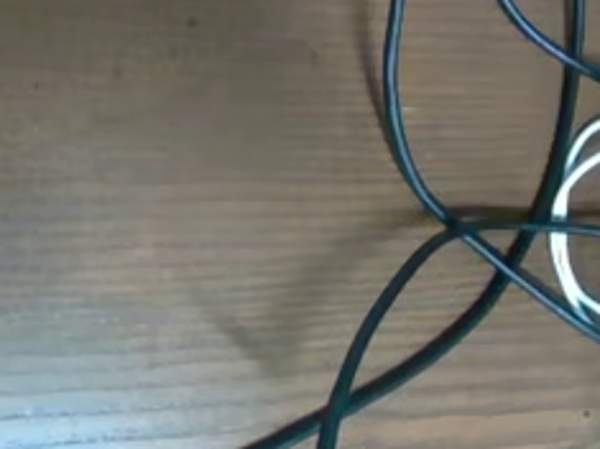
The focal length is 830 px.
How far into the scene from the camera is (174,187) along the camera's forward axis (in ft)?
0.84

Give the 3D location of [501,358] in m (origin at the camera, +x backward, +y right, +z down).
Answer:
(-0.304, 0.073, 0.049)

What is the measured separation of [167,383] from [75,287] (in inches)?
1.62

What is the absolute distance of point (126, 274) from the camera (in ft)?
0.82

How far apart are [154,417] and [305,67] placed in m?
0.12

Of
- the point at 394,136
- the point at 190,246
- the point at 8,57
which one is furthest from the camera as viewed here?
the point at 394,136

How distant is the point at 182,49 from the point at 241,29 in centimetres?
2.1

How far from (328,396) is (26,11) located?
15.3 centimetres

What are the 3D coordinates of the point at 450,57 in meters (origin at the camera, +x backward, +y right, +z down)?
(-0.296, 0.054, -0.060)

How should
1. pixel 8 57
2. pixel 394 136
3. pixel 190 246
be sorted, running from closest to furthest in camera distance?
1. pixel 8 57
2. pixel 190 246
3. pixel 394 136

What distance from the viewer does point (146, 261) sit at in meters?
0.25

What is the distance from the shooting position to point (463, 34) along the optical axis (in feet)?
0.98

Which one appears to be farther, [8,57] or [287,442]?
[287,442]

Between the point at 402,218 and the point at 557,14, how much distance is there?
10.4 centimetres

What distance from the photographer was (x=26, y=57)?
0.779ft

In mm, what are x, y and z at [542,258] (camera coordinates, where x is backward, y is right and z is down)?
(-312, 91, 13)

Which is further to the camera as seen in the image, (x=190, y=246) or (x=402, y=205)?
(x=402, y=205)

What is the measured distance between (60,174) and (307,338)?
0.10 m

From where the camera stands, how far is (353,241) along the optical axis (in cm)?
28.0

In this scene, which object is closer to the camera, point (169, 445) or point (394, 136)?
point (169, 445)

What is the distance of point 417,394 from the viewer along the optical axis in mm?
290

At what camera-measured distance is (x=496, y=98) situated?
0.996 ft

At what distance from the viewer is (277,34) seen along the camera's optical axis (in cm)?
26.9
